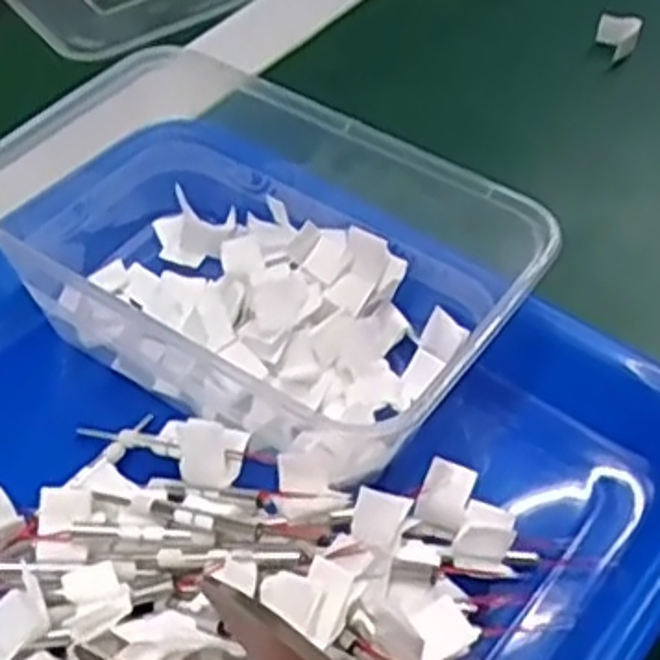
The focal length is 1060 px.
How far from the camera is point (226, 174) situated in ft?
1.275

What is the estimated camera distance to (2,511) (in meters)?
0.301

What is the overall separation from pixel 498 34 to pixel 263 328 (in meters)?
0.231

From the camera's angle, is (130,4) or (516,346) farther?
(130,4)

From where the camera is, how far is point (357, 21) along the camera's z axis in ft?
1.764

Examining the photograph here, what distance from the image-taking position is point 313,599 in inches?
10.44

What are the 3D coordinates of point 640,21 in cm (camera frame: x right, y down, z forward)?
(14.2, -14.1, 48.4)

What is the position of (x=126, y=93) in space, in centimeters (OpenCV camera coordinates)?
(-7.1, -8.2, 36.3)

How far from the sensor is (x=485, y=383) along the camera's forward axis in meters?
0.359

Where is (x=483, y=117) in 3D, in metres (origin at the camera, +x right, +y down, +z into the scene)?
(0.074, -0.102, 0.509)

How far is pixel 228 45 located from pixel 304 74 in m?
0.425

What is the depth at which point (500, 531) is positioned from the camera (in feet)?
0.969

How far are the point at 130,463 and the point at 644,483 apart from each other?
16.1 cm

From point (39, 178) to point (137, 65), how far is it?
0.063m

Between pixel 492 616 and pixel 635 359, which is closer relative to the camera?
pixel 492 616

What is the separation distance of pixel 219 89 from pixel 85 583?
181 millimetres

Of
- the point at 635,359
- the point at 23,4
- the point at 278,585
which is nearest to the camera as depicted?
the point at 278,585

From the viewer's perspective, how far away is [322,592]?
0.875 feet

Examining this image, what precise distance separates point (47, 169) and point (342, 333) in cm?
11.0

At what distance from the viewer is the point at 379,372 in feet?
1.137

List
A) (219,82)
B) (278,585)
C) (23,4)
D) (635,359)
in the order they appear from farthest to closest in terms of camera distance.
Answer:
(23,4) > (219,82) > (635,359) > (278,585)

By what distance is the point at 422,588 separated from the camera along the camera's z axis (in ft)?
0.928
